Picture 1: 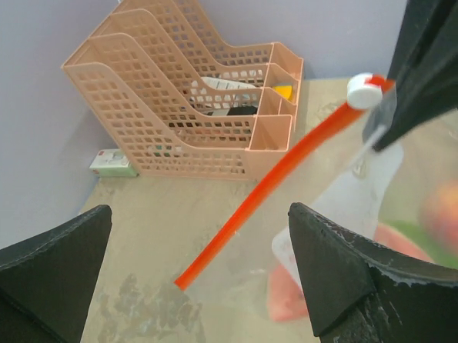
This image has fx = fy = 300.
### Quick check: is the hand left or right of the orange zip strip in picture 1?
left

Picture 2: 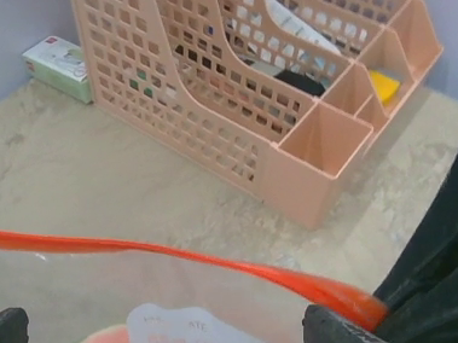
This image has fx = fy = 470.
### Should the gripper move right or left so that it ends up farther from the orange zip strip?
left

